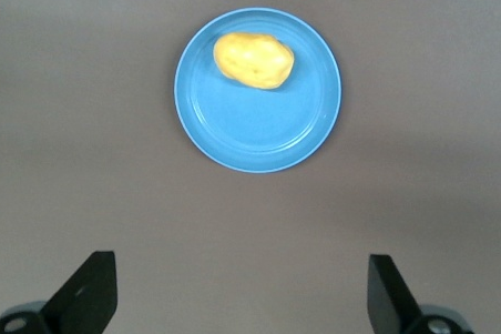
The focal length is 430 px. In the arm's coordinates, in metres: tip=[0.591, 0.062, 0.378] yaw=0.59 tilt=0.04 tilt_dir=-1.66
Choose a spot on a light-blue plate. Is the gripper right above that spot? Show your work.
Light-blue plate: at (259, 133)
Going straight down, the gripper lands at: (269, 112)
Error right in the image ≈ -0.012 m
Error up in the image ≈ -0.025 m
Image right, in the arm's axes = (cos(yaw), sin(yaw)) = (cos(0.59), sin(0.59)) = (0.831, 0.556)
Image up, in the arm's axes = (-sin(yaw), cos(yaw)) = (-0.556, 0.831)
Move = error right * image right + error up * image up = -0.012 * (0.831, 0.556) + (-0.025) * (-0.556, 0.831) = (0.004, -0.027) m
Target = tip + move = (0.591, 0.062) + (0.004, -0.027) = (0.595, 0.035) m
Distance to move = sqrt(0.004^2 + (-0.027)^2) = 0.027 m
Lined up (within 0.02 m)? 0.027 >= 0.02, so no
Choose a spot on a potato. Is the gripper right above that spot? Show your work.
Potato: at (253, 58)
Going straight down, the gripper lands at: (269, 112)
Error right in the image ≈ -0.016 m
Error up in the image ≈ 0.068 m
Image right, in the arm's axes = (cos(yaw), sin(yaw)) = (cos(0.59), sin(0.59)) = (0.831, 0.556)
Image up, in the arm's axes = (-sin(yaw), cos(yaw)) = (-0.556, 0.831)
Move = error right * image right + error up * image up = -0.016 * (0.831, 0.556) + 0.068 * (-0.556, 0.831) = (-0.051, 0.048) m
Target = tip + move = (0.591, 0.062) + (-0.051, 0.048) = (0.540, 0.110) m
Distance to move = sqrt((-0.051)^2 + 0.048^2) = 0.070 m
Lined up (within 0.02 m)? 0.070 >= 0.02, so no
